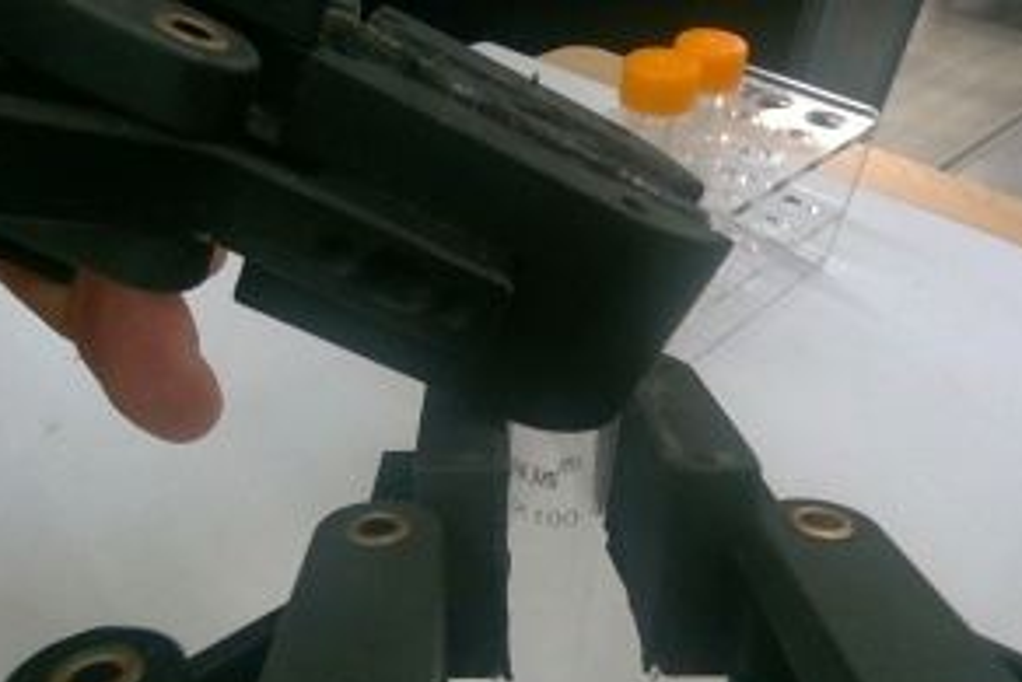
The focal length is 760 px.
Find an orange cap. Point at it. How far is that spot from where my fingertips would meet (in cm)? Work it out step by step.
Where the fingertips would meet: at (559, 464), depth ~ 11.2 cm
Orange cap: at (663, 71), depth ~ 20.1 cm
Ahead = object depth - fingertip depth = 20.1 - 11.2 = 8.9 cm
Right of the fingertips ~ 3.5 cm
Down from the fingertips ~ -9.9 cm
Total distance = sqrt(ahead**2 + right**2 + down**2) = sqrt(8.9**2 + 3.5**2 + (-9.9)**2) = 13.8 cm
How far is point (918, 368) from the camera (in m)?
0.304
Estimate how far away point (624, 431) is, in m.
0.092
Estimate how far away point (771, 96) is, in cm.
32.0
